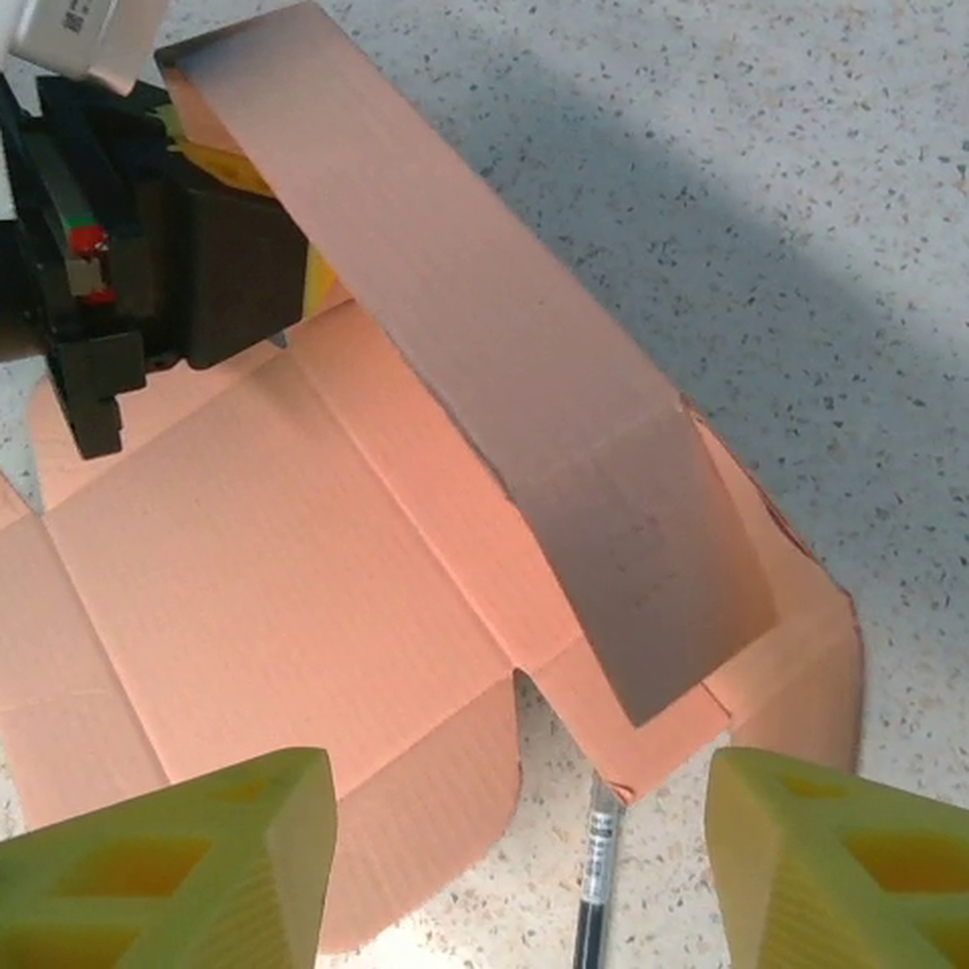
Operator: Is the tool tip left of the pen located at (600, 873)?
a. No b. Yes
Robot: b
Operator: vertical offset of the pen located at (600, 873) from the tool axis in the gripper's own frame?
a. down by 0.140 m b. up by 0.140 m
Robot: a
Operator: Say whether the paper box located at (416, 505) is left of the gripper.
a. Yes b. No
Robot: a
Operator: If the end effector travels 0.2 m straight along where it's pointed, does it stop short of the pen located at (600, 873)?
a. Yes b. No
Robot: b
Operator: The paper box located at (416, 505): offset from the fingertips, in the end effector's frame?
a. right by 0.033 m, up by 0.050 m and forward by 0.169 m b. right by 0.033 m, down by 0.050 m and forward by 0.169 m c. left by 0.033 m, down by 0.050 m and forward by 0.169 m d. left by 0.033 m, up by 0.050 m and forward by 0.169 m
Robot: c
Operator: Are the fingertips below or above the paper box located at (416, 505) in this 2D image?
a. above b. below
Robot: b
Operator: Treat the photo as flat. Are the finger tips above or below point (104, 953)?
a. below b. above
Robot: b
